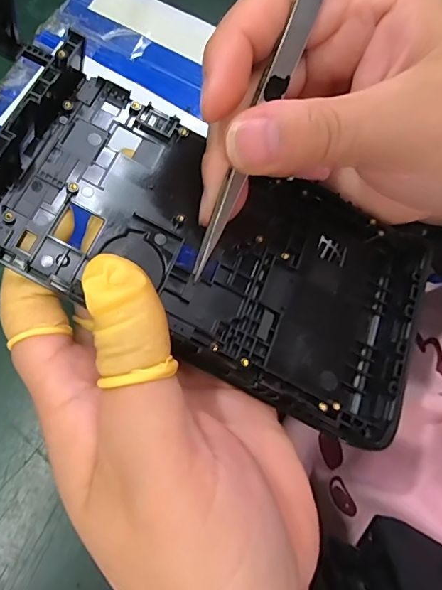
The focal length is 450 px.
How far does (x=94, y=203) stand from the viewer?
5.52 inches

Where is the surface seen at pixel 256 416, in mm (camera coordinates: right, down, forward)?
(7, 34, 150)

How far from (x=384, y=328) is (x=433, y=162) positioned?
0.196 ft

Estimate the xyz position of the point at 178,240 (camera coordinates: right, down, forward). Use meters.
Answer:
(-0.017, -0.020, 0.148)

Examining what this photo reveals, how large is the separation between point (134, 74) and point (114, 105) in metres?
0.12

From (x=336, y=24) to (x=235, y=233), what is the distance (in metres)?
0.07

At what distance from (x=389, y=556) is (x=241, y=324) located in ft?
0.26

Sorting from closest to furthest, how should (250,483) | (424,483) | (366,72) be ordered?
(250,483) → (366,72) → (424,483)

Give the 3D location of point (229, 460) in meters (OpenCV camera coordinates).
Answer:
(-0.001, 0.036, 0.113)

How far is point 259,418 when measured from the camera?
150mm

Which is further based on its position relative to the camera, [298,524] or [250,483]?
[298,524]

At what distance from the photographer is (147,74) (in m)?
0.25

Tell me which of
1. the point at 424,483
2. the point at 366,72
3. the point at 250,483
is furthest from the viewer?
the point at 424,483

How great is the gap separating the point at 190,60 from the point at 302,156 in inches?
6.91

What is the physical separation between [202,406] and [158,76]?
7.85 inches

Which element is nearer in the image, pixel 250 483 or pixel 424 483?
pixel 250 483

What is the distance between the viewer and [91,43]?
0.24m

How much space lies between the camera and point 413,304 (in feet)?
0.54

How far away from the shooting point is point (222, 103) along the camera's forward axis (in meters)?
0.12

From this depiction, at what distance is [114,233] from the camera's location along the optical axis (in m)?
0.14

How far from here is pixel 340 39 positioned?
13.1 centimetres

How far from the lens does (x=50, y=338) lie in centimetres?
12.5
